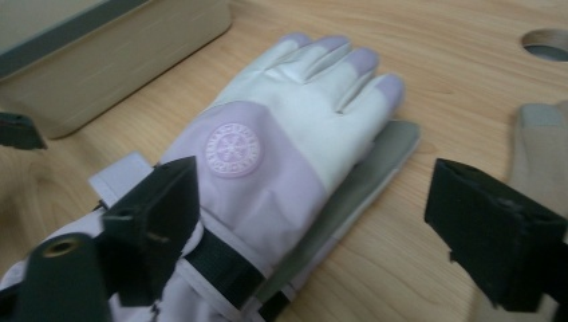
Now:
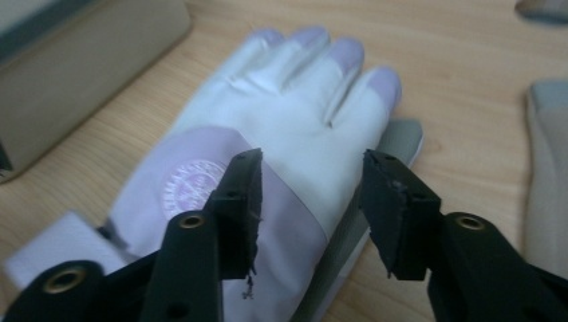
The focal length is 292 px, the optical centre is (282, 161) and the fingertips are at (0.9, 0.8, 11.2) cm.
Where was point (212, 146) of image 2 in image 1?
[247, 116]
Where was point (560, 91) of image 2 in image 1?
[542, 114]
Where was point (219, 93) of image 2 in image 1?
[254, 78]
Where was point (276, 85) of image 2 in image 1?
[301, 77]
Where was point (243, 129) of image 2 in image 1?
[271, 106]
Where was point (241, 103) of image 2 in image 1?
[272, 87]
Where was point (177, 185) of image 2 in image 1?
[217, 141]
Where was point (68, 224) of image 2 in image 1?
[134, 159]
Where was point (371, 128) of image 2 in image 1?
[373, 119]
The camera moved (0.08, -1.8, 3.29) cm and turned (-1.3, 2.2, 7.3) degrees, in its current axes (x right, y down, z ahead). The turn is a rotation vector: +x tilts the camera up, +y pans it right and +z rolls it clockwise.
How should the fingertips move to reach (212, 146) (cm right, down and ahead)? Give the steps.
In image 1: (247, 116)
Lens distortion: small
Corrected for the turn = (247, 116) rotated by (1.3, -2.2, -7.3) degrees = (230, 115)
Disparity in y = 115 - 146 = -31 px
Pixels from centre = 115 - 161 = -46 px
Depth = (focal length * move down - pixels from centre * move ahead) / disparity = (292 * (-1.8) - (-46) * 3.29) / (-31) = (-525.6 - (-151.34)) / (-31) = -374.26 / (-31) = 12.1 cm
Right of the camera = (x - centre x) * depth / focal length = (212 - 282) * 12.1 / 292 = -2.9 cm
Down from the camera = (y - centre y) * depth / focal length = (146 - 161) * 12.1 / 292 = -0.6 cm
From the fingertips = (right, down, depth) - fingertips = (-2.9, -0.6, 12.1) - (0.9, 0.8, 11.2) = (-3.8, -1.4, 0.9) cm
Between the fingers? maybe
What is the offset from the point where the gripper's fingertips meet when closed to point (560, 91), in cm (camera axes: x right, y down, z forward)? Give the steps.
In image 1: (542, 114)
Lens distortion: small
Corrected for the turn = (542, 114) rotated by (1.3, -2.2, -7.3) degrees = (516, 78)
Disparity in x = 516 - 560 = -44 px
Pixels from centre = 516 - 282 = 234 px
Depth = (focal length * move right - pixels from centre * move ahead) / disparity = (292 * 0.08 - 234 * 3.29) / (-44) = (23.36 - 769.86) / (-44) = -746.5 / (-44) = 17.0 cm
Right of the camera = (x - centre x) * depth / focal length = (560 - 282) * 17.0 / 292 = 16.2 cm
Down from the camera = (y - centre y) * depth / focal length = (91 - 161) * 17.0 / 292 = -4.1 cm
From the fingertips = (right, down, depth) - fingertips = (16.2, -4.1, 17.0) - (0.9, 0.8, 11.2) = (15.3, -4.9, 5.8) cm
Between the fingers? no
